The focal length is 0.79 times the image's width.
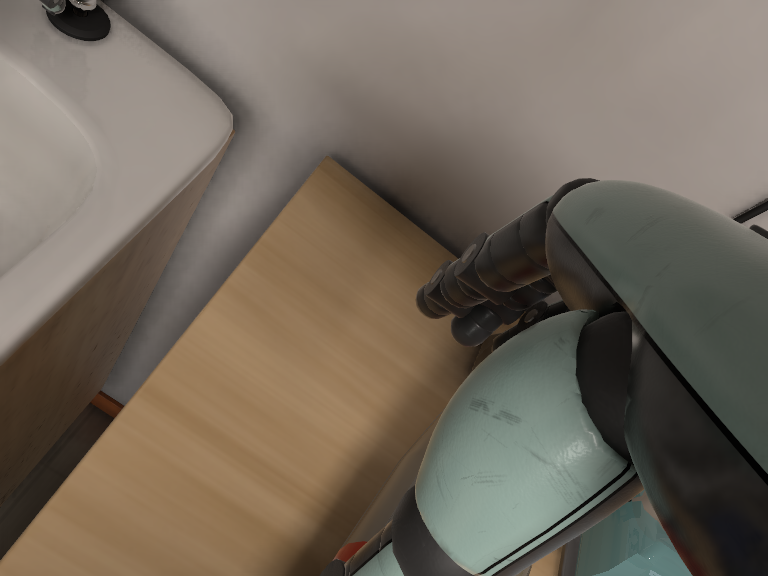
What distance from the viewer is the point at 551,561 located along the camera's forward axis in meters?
0.474

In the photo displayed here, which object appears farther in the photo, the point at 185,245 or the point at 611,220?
the point at 185,245

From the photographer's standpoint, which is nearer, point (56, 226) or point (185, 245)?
point (56, 226)

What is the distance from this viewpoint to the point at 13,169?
520 millimetres

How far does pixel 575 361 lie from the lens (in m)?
0.087

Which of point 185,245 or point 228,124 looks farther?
point 185,245

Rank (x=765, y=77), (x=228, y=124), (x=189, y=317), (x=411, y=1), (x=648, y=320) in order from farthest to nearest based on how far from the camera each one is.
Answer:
(x=189, y=317) → (x=228, y=124) → (x=411, y=1) → (x=765, y=77) → (x=648, y=320)

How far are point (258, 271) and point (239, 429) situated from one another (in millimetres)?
122

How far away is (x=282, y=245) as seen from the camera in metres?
0.481

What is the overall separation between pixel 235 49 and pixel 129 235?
196 millimetres

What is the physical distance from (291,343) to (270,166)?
0.234m

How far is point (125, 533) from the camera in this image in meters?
0.333

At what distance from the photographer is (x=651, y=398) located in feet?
0.242

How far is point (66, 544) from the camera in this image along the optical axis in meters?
0.317

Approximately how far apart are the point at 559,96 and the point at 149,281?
0.515 m

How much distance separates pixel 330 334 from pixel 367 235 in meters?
0.110

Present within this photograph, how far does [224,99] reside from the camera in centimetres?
57.2

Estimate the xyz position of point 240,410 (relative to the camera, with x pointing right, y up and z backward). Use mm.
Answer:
(-94, -80, -400)

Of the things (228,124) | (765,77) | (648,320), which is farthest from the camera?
(228,124)

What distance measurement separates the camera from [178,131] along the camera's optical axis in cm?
50.6

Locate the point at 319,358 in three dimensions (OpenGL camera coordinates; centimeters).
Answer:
(-4.7, -5.2, -45.0)

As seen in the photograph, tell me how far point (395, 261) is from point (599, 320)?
448 mm

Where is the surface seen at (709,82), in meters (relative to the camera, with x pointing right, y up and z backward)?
(0.220, 0.139, -0.414)
